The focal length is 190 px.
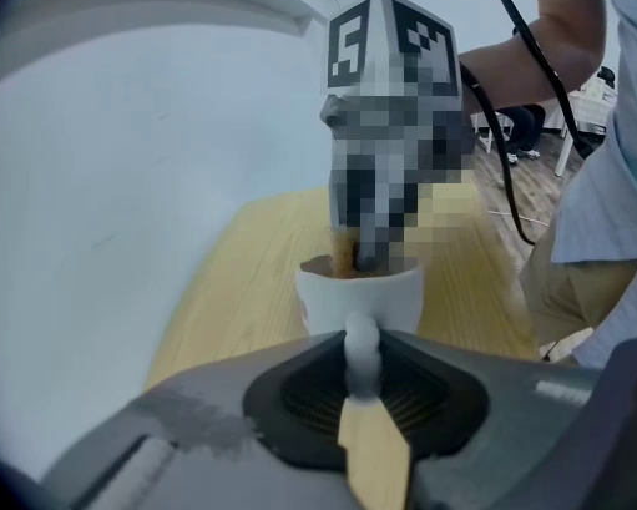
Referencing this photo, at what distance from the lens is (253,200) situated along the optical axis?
62.9cm

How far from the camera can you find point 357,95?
0.103 m

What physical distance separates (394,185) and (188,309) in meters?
0.435

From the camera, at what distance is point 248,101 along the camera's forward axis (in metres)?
0.559

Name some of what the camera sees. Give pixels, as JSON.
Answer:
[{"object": "handle", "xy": [362, 342]}]

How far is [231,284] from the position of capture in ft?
1.147

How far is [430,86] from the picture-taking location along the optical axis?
0.068 m

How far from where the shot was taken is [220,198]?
19.96 inches

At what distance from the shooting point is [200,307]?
35.0cm

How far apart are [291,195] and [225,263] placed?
24.4 cm

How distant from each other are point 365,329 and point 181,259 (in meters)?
0.463

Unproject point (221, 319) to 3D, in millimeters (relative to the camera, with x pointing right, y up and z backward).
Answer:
(-166, -111, -307)

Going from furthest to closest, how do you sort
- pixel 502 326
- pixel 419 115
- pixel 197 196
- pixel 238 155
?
pixel 238 155 → pixel 197 196 → pixel 502 326 → pixel 419 115

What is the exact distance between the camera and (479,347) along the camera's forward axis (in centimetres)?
14.4

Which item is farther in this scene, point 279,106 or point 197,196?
point 279,106

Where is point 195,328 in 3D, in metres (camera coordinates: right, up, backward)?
(-0.230, -0.138, -0.322)

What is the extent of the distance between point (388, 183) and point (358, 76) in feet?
0.264

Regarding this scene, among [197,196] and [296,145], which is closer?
[197,196]
